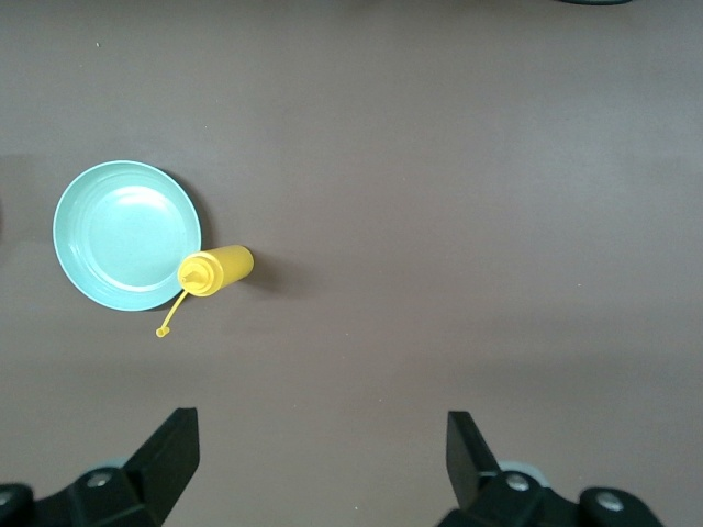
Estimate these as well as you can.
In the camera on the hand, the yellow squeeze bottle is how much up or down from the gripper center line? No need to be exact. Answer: 22 mm up
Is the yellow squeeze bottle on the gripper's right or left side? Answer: Left
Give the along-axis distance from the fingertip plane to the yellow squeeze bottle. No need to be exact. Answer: About 275 mm
